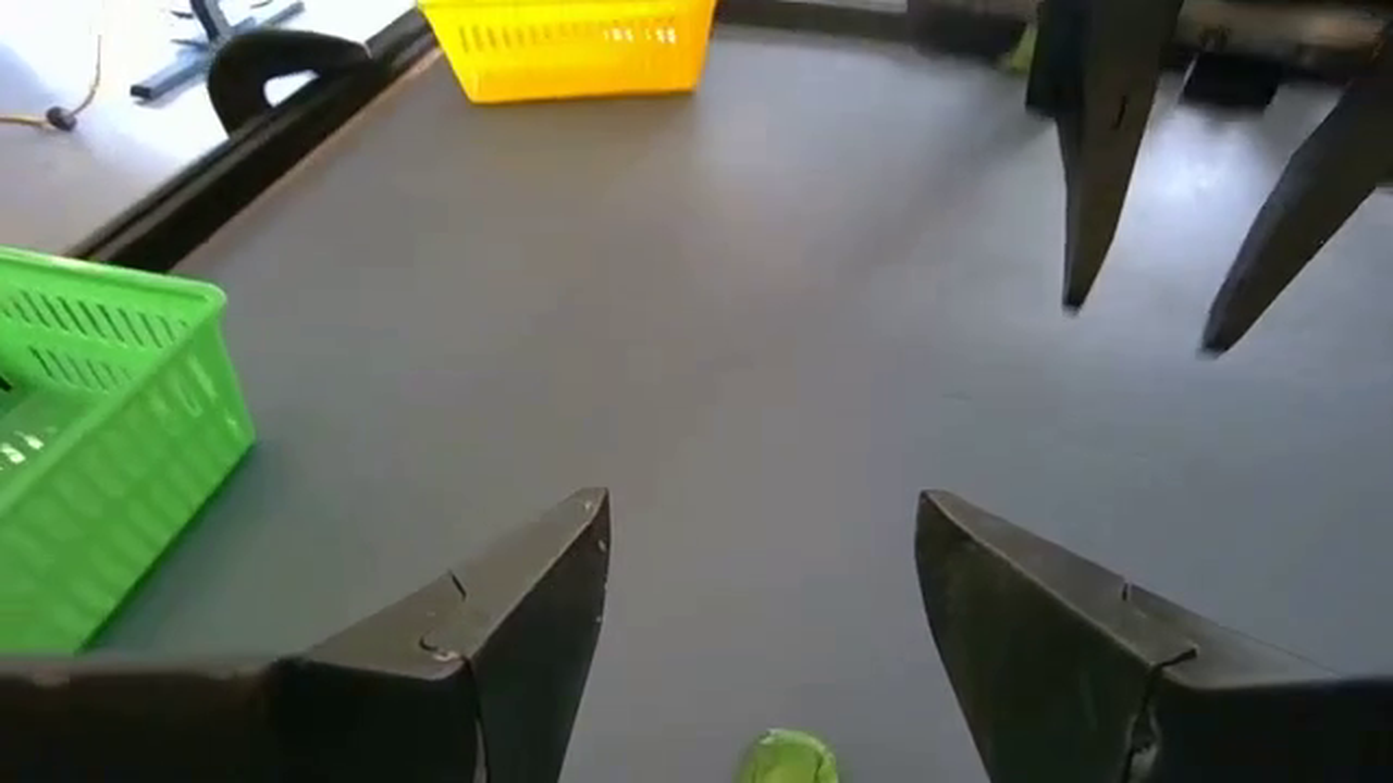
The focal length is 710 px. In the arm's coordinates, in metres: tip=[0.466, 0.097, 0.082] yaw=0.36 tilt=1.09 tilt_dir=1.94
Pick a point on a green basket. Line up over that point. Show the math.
Green basket: pixel (127, 433)
Spot straight below the gripper: (752, 718)
Error right in the image ≈ -0.157 m
Error up in the image ≈ 0.053 m
Image right, in the arm's axes = (cos(yaw), sin(yaw)) = (cos(0.36), sin(0.36)) = (0.936, 0.352)
Image up, in the arm's axes = (-sin(yaw), cos(yaw)) = (-0.352, 0.936)
Move = error right × image right + error up × image up = -0.157 × (0.936, 0.352) + 0.053 × (-0.352, 0.936) = (-0.166, -0.006) m
Goal = tip + move = (0.466, 0.097) + (-0.166, -0.006) = (0.300, 0.091) m
Length of the move = √((-0.166)² + (-0.006)²) = 0.166 m
Already lined up (within 0.02 m)? 0.166 ≥ 0.02, so no
